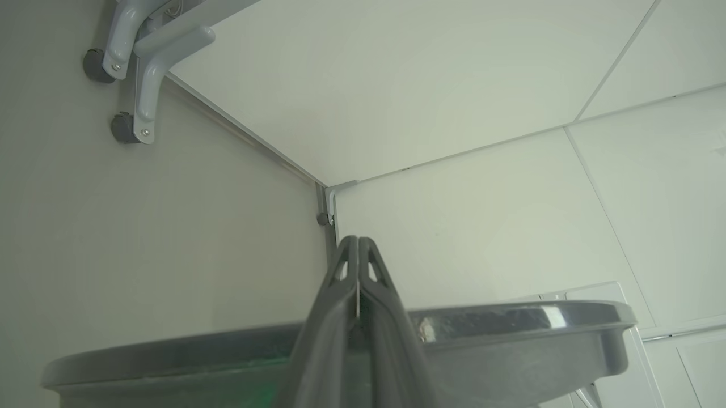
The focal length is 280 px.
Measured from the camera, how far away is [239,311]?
0.59 metres
